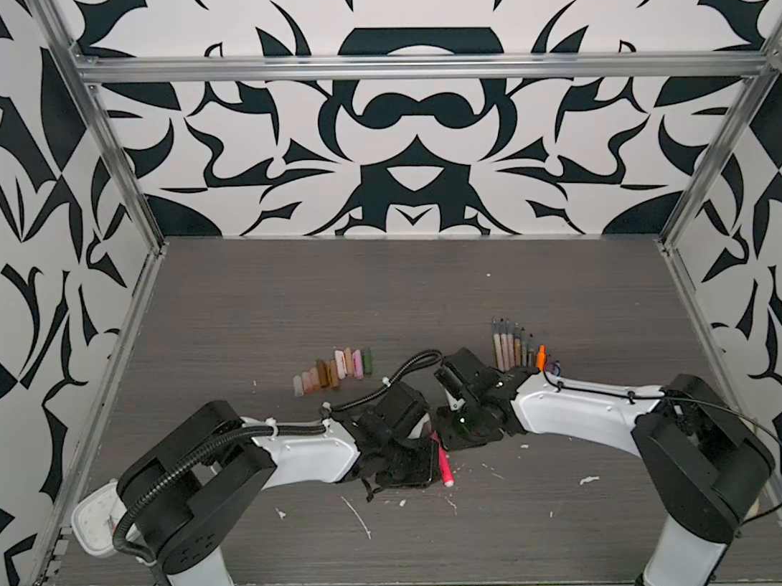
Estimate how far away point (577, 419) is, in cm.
59.0
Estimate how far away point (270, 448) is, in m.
0.51
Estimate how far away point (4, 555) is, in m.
0.79
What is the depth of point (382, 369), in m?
1.01
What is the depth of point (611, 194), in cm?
119.3
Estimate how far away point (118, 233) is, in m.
1.13
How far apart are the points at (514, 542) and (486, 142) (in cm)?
73.4
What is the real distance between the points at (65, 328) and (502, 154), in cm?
88.7
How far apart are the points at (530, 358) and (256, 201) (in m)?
0.67
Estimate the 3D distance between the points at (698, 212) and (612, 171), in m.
0.22
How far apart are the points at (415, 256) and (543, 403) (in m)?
0.65
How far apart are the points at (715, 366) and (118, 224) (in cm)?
125.2
